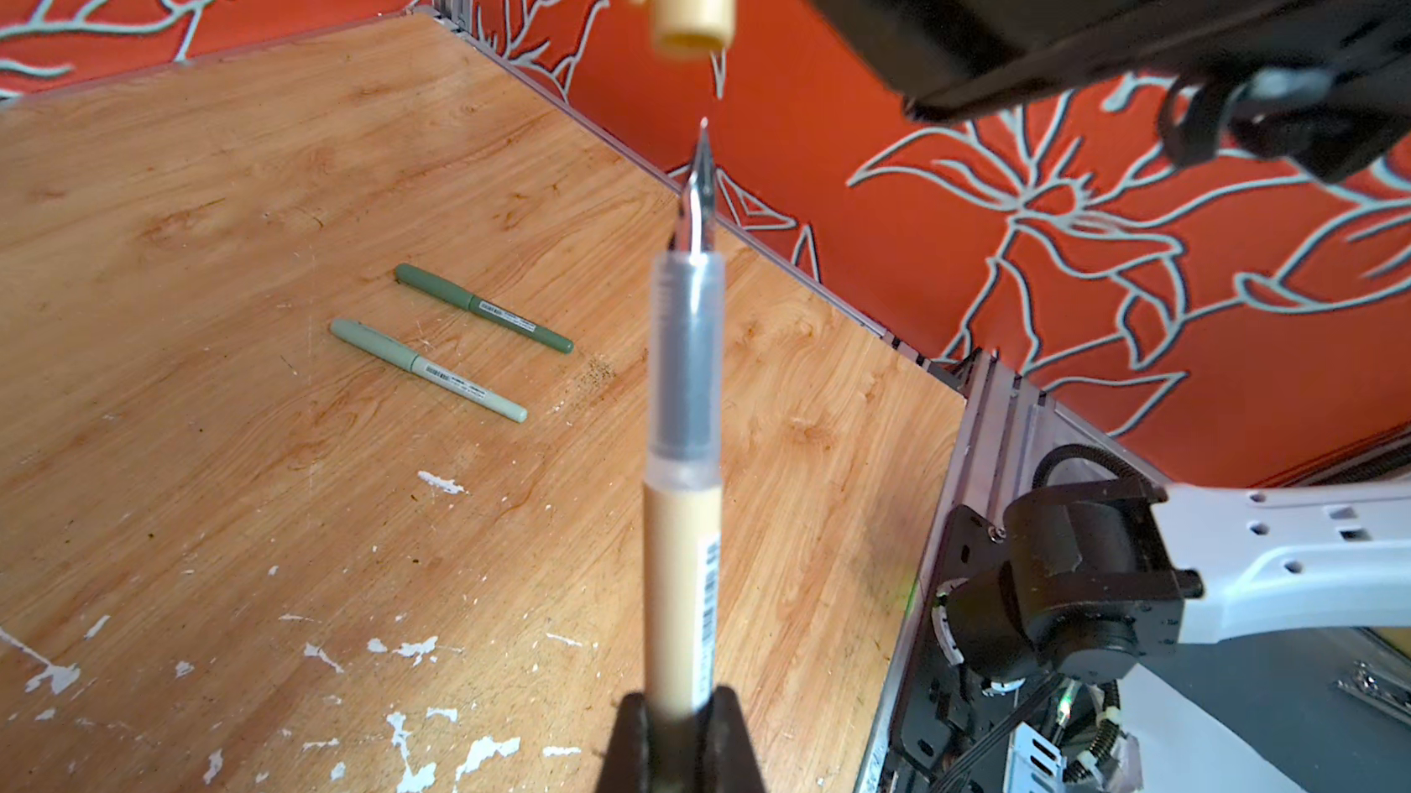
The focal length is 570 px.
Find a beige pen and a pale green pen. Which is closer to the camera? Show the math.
Beige pen: pixel (680, 706), depth ≈ 8.5 cm
Pale green pen: pixel (361, 336), depth ≈ 37.4 cm
Depths: 8.5 < 37.4
Answer: beige pen
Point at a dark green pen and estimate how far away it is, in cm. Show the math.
Position in the image: (411, 276)
Edge pixels: (395, 268), (574, 347)
Size in pixels = √((574 − 395)² + (347 − 268)²) = 196 px
Physical size ≈ 14.0 cm
Distance = focal length × physical size ÷ size in pixels = 570 × 14.0 ÷ 196 = 40.7 cm
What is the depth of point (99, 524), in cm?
28.3
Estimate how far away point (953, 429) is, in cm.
51.8
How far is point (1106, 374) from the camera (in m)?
0.561
